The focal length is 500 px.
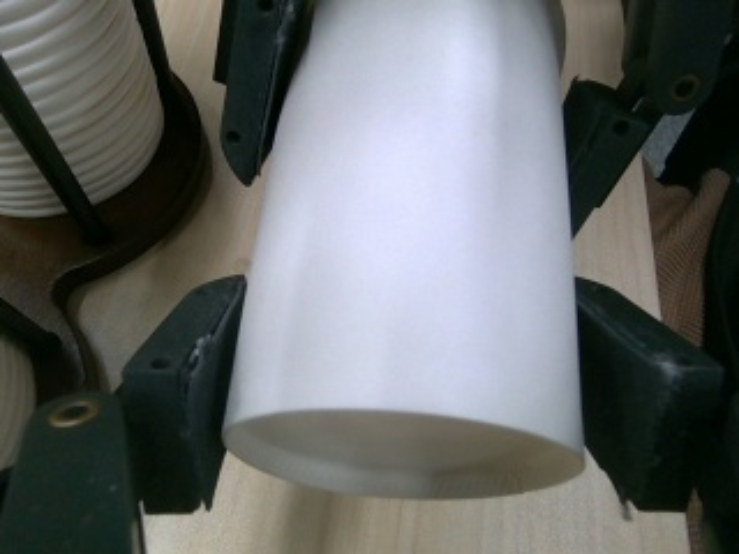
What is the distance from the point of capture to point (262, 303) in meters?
0.069

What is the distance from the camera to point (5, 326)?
11.5 cm

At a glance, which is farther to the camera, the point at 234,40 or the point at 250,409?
the point at 234,40

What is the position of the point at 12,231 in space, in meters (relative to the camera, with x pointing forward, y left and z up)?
(0.151, 0.112, 0.014)

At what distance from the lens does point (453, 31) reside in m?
0.076

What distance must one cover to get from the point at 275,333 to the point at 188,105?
149 mm

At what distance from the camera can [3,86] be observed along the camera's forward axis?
97 mm

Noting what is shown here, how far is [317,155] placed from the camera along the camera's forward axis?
7.3 cm

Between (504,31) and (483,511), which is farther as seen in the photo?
(483,511)

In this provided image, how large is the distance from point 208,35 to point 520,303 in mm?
209

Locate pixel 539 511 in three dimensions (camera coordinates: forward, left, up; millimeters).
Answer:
(147, -49, -68)

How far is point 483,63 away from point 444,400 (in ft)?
0.165

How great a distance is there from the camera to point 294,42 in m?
0.094

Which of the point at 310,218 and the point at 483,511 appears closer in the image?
the point at 310,218

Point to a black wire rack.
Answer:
(19, 128)

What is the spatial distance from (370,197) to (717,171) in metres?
0.313

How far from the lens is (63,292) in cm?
15.0

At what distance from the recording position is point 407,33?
0.247 ft
